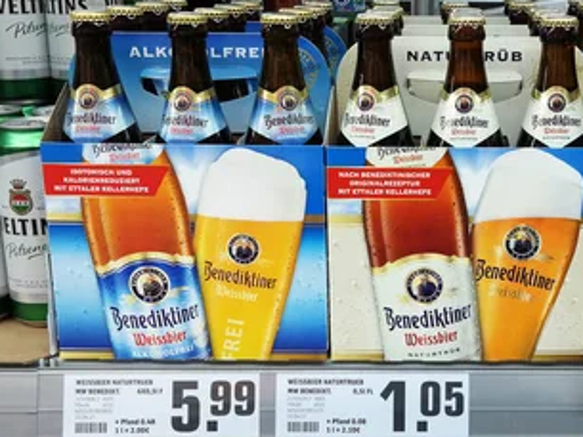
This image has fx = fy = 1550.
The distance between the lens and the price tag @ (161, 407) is 1167mm.
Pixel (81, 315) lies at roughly 1167mm from the camera.
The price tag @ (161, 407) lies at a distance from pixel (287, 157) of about 215mm.
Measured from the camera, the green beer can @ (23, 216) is 1231mm away.
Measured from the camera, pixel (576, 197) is 1142mm away.
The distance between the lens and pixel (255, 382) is 1172mm.
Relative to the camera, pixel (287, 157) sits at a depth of 1129mm.
